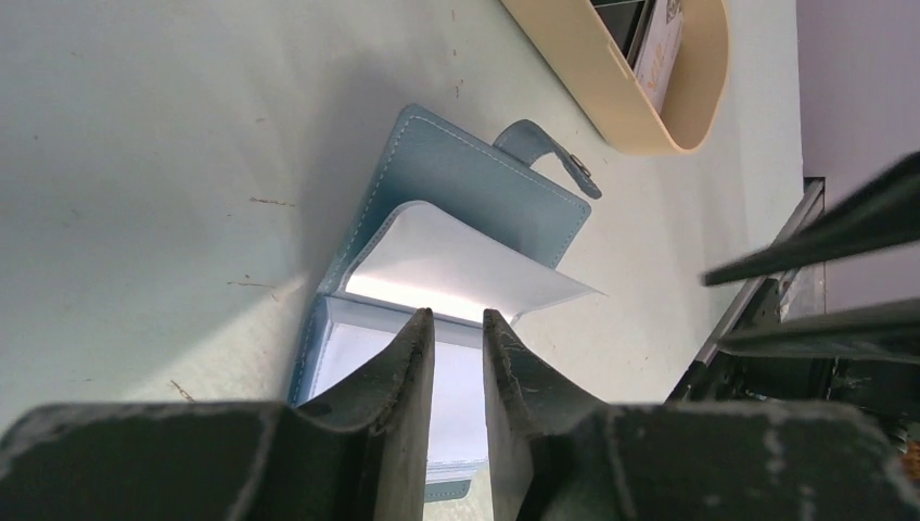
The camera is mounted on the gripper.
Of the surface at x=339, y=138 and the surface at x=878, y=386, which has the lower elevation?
surface at x=339, y=138
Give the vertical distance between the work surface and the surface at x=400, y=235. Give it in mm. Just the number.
32
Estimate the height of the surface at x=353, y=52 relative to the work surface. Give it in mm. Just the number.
0
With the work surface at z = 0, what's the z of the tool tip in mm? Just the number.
52
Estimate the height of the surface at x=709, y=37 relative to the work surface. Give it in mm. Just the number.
34
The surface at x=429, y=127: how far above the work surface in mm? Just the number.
33
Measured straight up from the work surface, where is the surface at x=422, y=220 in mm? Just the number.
41
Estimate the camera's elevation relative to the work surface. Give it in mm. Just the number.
163
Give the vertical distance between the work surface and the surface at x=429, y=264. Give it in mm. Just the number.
27
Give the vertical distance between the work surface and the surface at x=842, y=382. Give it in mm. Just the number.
91
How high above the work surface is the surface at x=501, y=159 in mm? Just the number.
39
